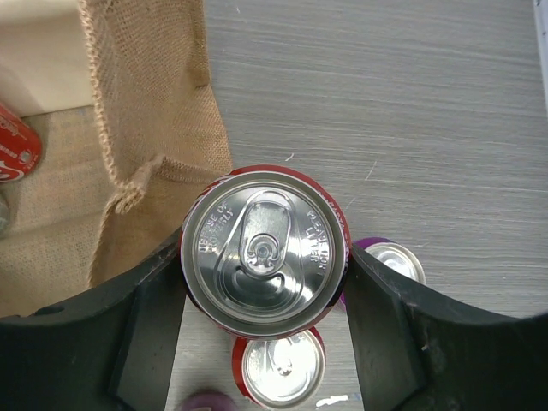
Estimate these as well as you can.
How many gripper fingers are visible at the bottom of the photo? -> Two gripper fingers are visible.
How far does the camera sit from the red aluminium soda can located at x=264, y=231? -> 0.120 m
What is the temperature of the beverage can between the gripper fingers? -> The photo cannot show its temperature.
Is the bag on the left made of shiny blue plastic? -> No, it is brown, coarsely woven fabric.
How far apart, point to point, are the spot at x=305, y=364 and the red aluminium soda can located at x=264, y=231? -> 0.134 m
